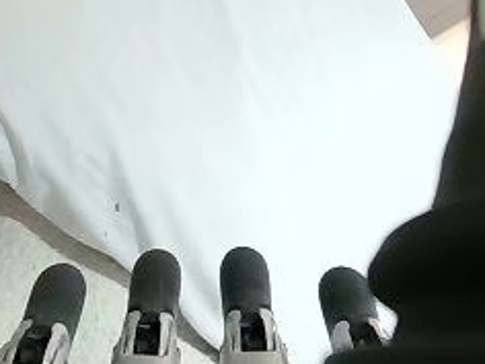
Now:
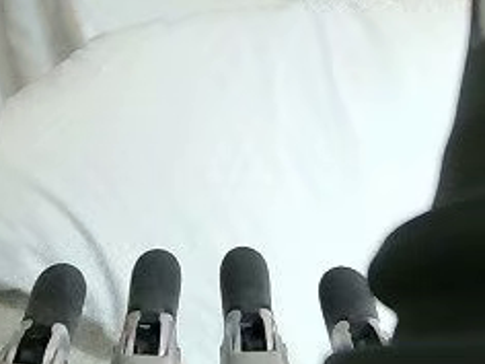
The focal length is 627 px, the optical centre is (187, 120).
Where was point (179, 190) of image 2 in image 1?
[73, 66]
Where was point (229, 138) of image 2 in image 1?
[118, 24]
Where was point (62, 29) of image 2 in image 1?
out of view
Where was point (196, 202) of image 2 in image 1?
[88, 76]
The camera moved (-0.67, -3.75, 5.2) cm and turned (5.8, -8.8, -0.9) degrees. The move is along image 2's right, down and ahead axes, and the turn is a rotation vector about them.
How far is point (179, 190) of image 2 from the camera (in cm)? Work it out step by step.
Same point in image 1: (73, 66)
Lens distortion: small
With the camera's turn undone = (73, 66) rotated by (-5.8, 8.8, 0.9) degrees = (171, 129)
Shift in y = 129 - 190 = -61 px
Pixels from centre = 129 - 120 = 9 px
Depth = (focal length * move down - pixels from centre * move ahead) / shift = (627 * (-3.75) - 9 * 5.2) / (-61) = (-2351.25 - 46.8) / (-61) = -2398.05 / (-61) = 39.3 cm
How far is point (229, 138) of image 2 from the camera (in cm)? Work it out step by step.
Same point in image 1: (118, 24)
Lens distortion: small
With the camera's turn undone = (118, 24) rotated by (-5.8, 8.8, 0.9) degrees = (216, 88)
Shift in y = 88 - 138 = -50 px
Pixels from centre = 88 - 120 = -32 px
Depth = (focal length * move down - pixels from centre * move ahead) / shift = (627 * (-3.75) - (-32) * 5.2) / (-50) = (-2351.25 - (-166.4)) / (-50) = -2184.85 / (-50) = 43.7 cm
